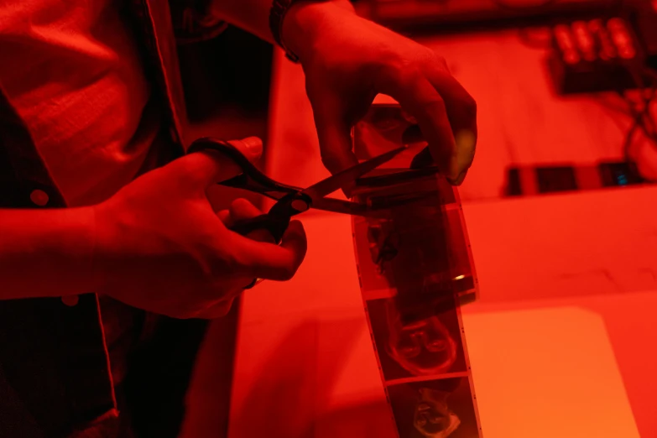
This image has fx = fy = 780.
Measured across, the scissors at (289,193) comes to 7cm.
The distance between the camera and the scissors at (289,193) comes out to 50cm.
